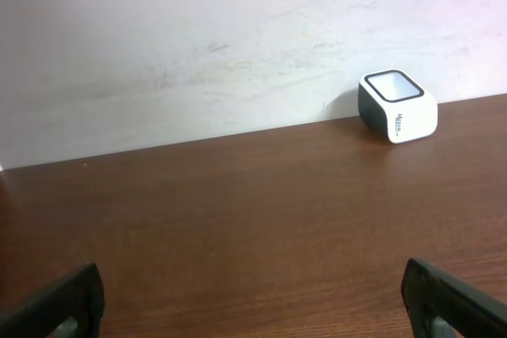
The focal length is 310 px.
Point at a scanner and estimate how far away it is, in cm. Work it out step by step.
Location: (399, 105)
Edge pixels: (358, 106), (437, 106)
Size in pixels = 437 - 358 = 79 px
Actual size ≈ 12.7 cm
Distance from the camera = focal length · actual size / size in pixels = 310 · 12.7 / 79 = 49.8 cm
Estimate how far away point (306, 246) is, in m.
0.33
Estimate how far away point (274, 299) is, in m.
0.28
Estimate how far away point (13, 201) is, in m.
0.52
